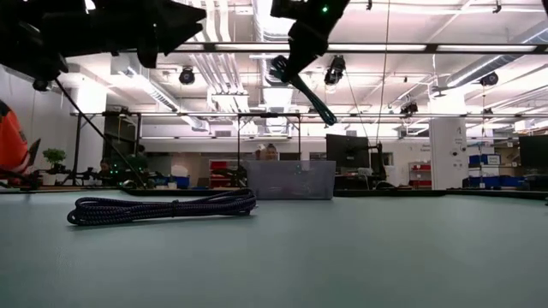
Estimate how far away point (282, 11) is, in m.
0.458
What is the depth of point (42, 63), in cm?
38.3
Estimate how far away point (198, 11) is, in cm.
42.3
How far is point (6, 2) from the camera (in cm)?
34.6
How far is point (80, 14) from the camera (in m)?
0.363
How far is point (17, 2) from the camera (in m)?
0.346
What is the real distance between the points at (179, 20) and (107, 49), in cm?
10.9
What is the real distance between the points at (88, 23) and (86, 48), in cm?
3.3
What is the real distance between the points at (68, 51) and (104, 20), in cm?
6.3
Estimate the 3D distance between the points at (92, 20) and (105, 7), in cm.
3.2
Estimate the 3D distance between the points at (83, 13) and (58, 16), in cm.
2.8
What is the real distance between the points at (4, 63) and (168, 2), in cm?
22.1
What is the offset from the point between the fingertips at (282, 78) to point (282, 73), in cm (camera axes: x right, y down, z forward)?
0.1, -0.6, -1.2
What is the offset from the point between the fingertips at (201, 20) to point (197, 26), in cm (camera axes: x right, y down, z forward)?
-1.1, 0.4, 1.5
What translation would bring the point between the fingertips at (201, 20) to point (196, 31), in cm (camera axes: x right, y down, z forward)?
-1.2, 1.2, 1.4
